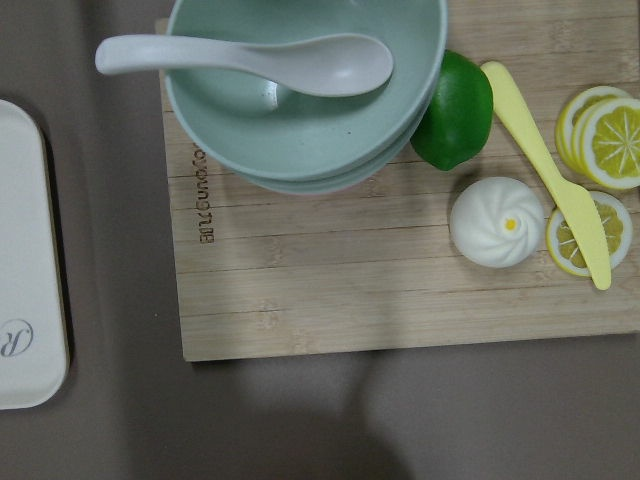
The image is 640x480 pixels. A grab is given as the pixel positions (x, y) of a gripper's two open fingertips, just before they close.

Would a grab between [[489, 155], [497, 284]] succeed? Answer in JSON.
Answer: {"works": true}

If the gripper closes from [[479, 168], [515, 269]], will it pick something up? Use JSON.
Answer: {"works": true}

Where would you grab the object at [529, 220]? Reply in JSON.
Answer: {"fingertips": [[485, 279], [495, 161]]}

